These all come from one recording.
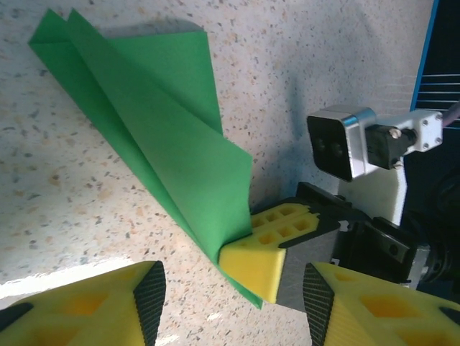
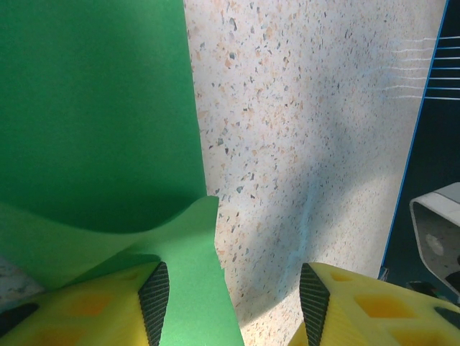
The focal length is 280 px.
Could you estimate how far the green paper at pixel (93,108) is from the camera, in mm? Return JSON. {"result_mm": 67}
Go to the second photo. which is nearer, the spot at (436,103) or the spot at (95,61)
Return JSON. {"result": "spot at (95,61)"}
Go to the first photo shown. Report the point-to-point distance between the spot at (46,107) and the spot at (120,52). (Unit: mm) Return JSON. {"result_mm": 36}
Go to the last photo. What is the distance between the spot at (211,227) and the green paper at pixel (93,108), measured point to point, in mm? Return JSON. {"result_mm": 64}
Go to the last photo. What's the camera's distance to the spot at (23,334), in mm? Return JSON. {"result_mm": 53}
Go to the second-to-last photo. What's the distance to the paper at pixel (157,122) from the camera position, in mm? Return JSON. {"result_mm": 120}
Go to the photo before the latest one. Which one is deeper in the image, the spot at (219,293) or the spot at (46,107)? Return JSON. {"result": "spot at (219,293)"}
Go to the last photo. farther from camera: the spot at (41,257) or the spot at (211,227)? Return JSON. {"result": "spot at (211,227)"}
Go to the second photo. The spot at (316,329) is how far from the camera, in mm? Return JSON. {"result_mm": 76}
